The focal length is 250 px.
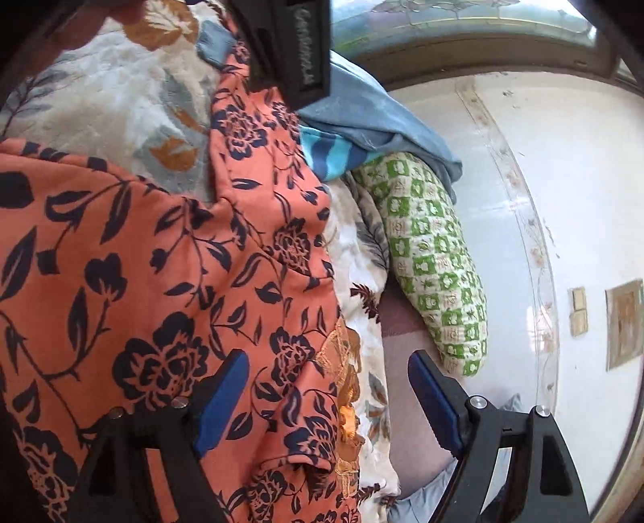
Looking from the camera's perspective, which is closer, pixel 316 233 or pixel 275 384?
pixel 275 384

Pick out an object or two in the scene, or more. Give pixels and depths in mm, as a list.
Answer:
- orange floral garment (161, 262): 118 mm

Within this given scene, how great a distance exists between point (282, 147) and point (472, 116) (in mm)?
968

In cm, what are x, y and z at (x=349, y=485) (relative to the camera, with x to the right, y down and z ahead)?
(3.5, 30.7, 28.0)

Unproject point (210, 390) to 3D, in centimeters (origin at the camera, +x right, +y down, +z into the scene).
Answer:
(-4.4, 4.0, 7.9)

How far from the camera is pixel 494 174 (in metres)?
0.694

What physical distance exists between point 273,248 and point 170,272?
0.108 meters

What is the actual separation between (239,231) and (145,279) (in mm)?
83

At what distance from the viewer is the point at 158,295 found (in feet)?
0.378

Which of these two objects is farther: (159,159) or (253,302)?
(253,302)

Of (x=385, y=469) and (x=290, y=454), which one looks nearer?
(x=290, y=454)

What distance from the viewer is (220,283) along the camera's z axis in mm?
155

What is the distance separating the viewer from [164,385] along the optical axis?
110 mm

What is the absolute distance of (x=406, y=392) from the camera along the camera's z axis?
0.495 metres

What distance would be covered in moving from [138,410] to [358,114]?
1.542 feet

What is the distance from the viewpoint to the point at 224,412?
8.2 cm

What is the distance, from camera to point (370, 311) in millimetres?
470

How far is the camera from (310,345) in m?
0.259
